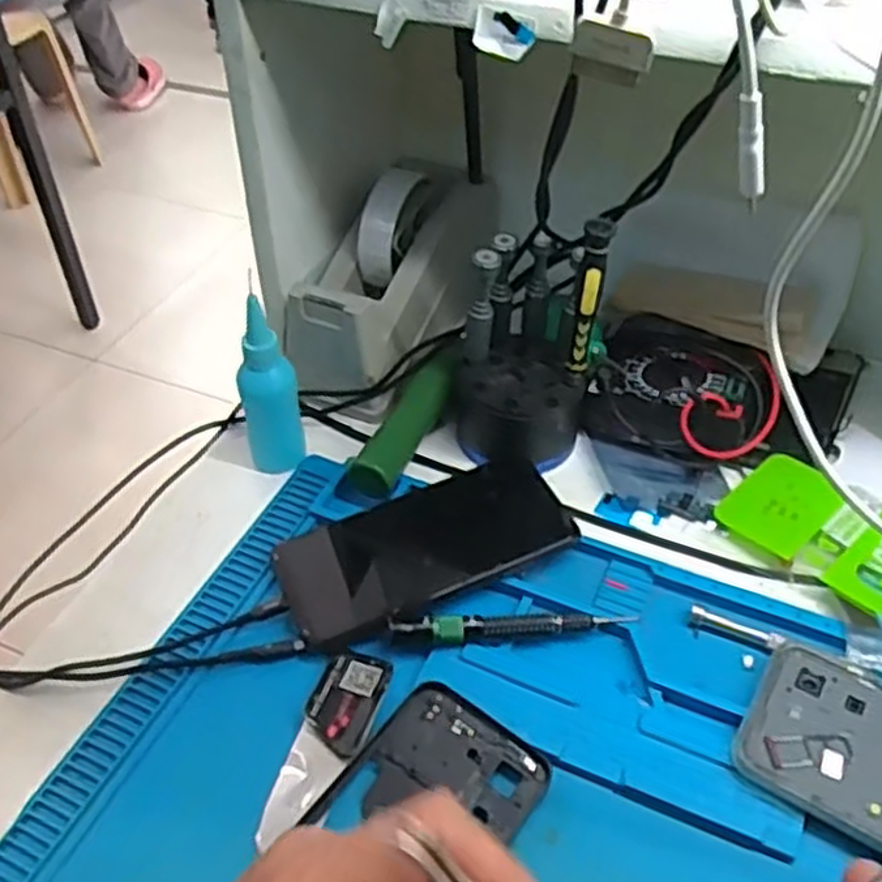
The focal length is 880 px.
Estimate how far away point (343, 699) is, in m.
0.446
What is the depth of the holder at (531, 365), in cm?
54.1
